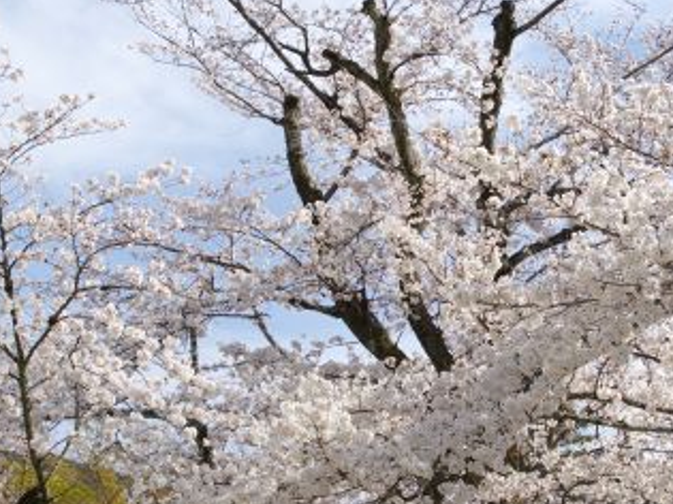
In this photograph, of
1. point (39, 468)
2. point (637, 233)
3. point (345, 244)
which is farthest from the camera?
point (345, 244)

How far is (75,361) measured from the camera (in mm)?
6026

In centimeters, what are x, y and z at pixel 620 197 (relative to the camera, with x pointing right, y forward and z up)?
(110, 399, 21)

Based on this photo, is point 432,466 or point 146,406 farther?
point 146,406

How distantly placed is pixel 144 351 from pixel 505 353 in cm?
268

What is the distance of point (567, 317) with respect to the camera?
4093 mm

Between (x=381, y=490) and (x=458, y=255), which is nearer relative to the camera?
(x=381, y=490)

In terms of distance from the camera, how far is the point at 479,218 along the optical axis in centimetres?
716

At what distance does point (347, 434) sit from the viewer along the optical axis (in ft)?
15.8

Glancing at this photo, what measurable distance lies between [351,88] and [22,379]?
444cm

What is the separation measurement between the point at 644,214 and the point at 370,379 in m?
3.27

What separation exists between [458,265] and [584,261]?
183 centimetres

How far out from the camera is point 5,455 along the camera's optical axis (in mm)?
11201

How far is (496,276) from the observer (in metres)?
6.18

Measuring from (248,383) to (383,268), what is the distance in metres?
1.26

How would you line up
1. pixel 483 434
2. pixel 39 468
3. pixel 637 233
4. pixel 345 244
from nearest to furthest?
1. pixel 637 233
2. pixel 483 434
3. pixel 39 468
4. pixel 345 244

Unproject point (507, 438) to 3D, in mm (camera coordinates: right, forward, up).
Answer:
(745, 4502, -817)

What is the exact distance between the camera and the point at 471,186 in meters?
6.34

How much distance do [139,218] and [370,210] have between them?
161cm

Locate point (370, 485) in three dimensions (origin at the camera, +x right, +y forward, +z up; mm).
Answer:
(160, 4861, -1090)

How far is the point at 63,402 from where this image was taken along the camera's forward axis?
6247 mm

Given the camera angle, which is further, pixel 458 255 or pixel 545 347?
pixel 458 255

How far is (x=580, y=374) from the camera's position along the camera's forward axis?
5240mm
